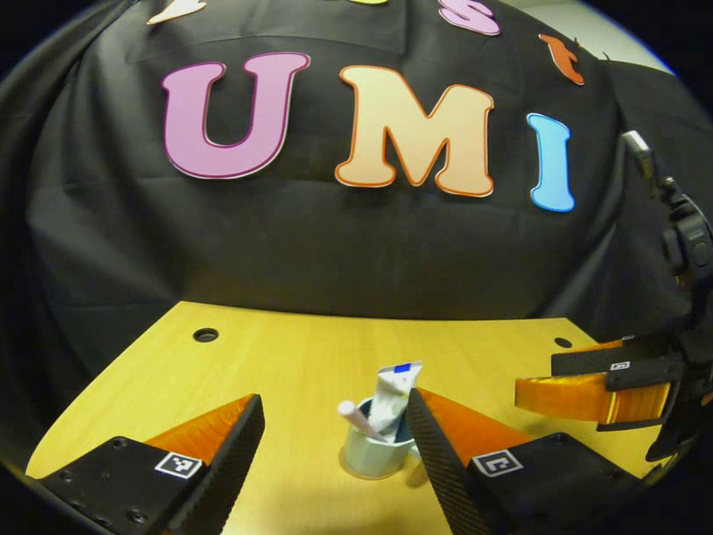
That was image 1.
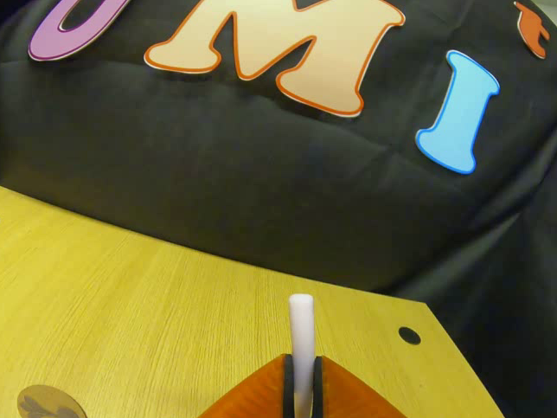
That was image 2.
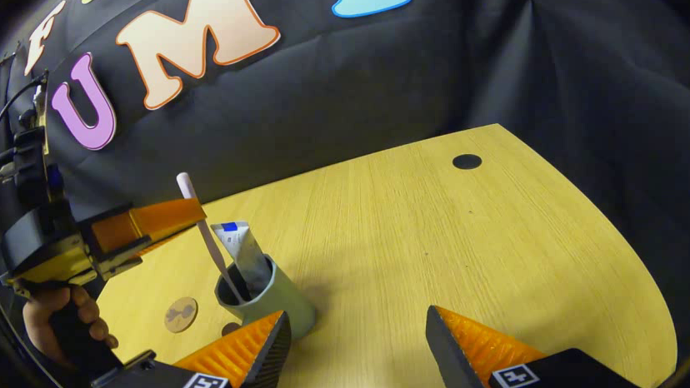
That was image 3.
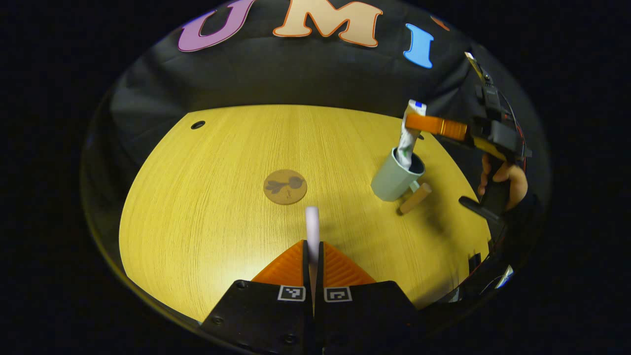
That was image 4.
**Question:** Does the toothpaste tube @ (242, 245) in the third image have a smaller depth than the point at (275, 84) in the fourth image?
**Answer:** yep

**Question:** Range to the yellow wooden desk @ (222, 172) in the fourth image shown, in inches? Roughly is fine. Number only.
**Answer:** 11

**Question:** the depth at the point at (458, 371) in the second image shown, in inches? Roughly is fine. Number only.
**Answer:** 15

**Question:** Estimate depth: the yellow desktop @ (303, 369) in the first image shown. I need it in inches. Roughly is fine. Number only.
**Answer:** 18

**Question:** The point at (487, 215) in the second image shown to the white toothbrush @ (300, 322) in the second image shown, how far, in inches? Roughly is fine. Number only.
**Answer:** 27

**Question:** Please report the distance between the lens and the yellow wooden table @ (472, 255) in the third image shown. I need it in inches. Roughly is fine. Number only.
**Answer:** 11

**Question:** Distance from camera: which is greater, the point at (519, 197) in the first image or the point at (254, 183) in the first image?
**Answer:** point at (519, 197) in the first image

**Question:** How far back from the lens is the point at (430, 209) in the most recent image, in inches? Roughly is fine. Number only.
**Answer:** 12

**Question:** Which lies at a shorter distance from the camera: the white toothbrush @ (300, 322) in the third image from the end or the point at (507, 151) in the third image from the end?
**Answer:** white toothbrush @ (300, 322) in the third image from the end

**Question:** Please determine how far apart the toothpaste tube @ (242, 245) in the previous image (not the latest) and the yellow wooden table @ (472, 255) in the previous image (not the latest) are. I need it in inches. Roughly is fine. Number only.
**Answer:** 10

